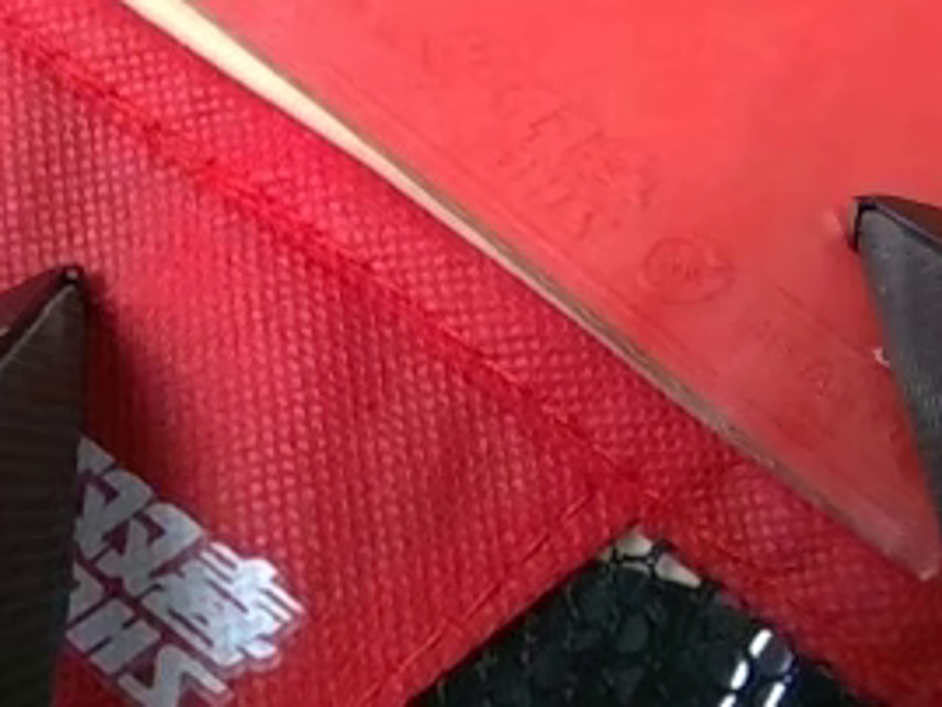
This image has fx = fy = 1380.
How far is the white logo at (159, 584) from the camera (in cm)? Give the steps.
Actual size ≈ 1.8 cm
Edge pixels: (98, 675), (198, 527)
Size in pixels = √((198 − 98)² + (675 − 527)²) = 179 px
Distance from the camera = focal length × actual size ÷ size in pixels = 1380 × 1.8 ÷ 179 = 13.9 cm
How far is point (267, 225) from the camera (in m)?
0.153
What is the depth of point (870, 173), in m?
0.156
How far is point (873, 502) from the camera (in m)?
0.145
